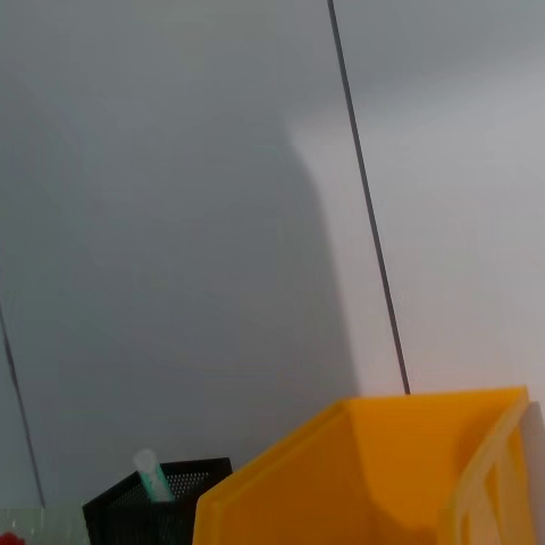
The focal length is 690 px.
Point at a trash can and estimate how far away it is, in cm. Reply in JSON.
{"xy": [368, 478], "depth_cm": 51.6}
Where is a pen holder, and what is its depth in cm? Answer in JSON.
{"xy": [158, 512], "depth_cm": 41.4}
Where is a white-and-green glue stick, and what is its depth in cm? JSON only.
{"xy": [153, 475], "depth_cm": 47.8}
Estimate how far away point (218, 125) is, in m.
0.561
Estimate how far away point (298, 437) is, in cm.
45.9
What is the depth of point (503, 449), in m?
0.398
